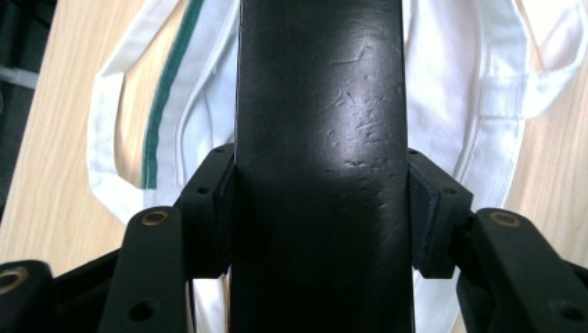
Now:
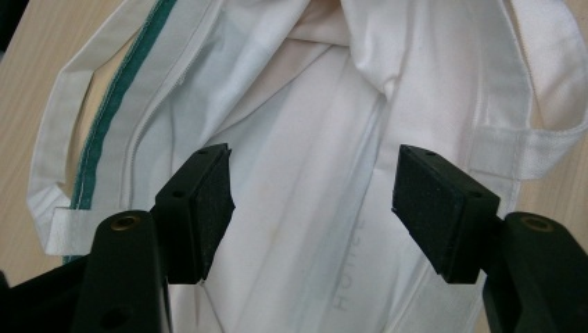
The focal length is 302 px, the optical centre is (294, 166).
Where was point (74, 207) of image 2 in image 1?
[144, 187]
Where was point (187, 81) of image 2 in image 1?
[217, 70]
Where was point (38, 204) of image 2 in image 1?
[104, 193]
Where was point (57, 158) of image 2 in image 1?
[106, 155]
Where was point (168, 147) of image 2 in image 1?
[208, 131]
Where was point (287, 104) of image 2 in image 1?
hidden
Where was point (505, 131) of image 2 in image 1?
[508, 77]
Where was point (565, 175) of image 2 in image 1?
[569, 113]
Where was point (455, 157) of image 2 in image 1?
[465, 107]
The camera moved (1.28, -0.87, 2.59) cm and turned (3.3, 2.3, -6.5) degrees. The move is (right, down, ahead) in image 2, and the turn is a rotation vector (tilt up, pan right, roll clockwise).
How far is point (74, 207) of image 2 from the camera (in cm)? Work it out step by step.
Same point in image 1: (144, 187)
Lens distortion: small
With the camera's turn undone = (144, 187) rotated by (-3.3, -2.3, 6.5) degrees = (125, 187)
Disparity in x = 125 - 74 = 51 px
Pixels from centre = 125 - 294 = -169 px
Depth = (focal length * move right - pixels from centre * move ahead) / disparity = (302 * 1.28 - (-169) * 2.59) / 51 = (386.56 - (-437.71)) / 51 = 824.27 / 51 = 16.2 cm
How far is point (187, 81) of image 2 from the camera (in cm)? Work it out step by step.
Same point in image 1: (217, 70)
Lens distortion: small
With the camera's turn undone = (217, 70) rotated by (-3.3, -2.3, 6.5) degrees = (216, 79)
Disparity in x = 216 - 187 = 29 px
Pixels from centre = 216 - 294 = -78 px
Depth = (focal length * move right - pixels from centre * move ahead) / disparity = (302 * 1.28 - (-78) * 2.59) / 29 = (386.56 - (-202.02)) / 29 = 588.58 / 29 = 20.3 cm
